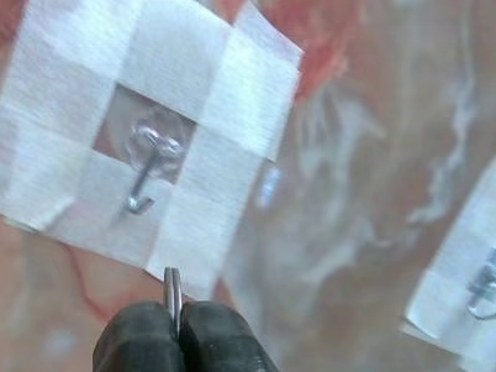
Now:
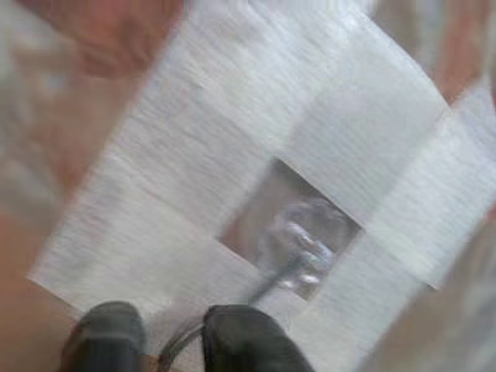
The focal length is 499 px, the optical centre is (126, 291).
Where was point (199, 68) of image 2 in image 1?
[47, 33]
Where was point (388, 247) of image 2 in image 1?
[223, 134]
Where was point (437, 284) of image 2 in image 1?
[273, 157]
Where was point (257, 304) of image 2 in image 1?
[138, 193]
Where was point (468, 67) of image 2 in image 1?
out of view
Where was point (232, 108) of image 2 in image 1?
[77, 55]
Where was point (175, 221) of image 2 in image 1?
[61, 141]
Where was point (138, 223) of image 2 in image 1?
[35, 146]
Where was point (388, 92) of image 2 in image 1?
[184, 24]
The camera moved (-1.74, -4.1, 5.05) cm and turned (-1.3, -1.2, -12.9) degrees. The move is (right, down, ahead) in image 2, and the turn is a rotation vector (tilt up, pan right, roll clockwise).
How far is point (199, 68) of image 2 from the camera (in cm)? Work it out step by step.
In image 1: (47, 33)
Lens distortion: small
Corrected for the turn = (47, 33) rotated by (1.3, 1.2, 12.9) degrees = (118, 9)
Parallax in x = 118 − 199 = -81 px
Pixels from centre = 118 − 126 = -8 px
Depth = (focal length × move right − pixels from centre × move ahead) / parallax = (499 × (-1.74) − (-8) × 5.05) / (-81) = (-868.26 − (-40.4)) / (-81) = -827.86 / (-81) = 10.2 cm
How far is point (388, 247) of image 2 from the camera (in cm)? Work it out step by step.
In image 1: (223, 134)
Lens distortion: small
Corrected for the turn = (223, 134) rotated by (1.3, 1.2, 12.9) degrees = (269, 148)
Parallax in x = 269 − 388 = -119 px
Pixels from centre = 269 − 126 = 143 px
Depth = (focal length × move right − pixels from centre × move ahead) / parallax = (499 × (-1.74) − 143 × 5.05) / (-119) = (-868.26 − 722.15) / (-119) = -1590.41 / (-119) = 13.4 cm
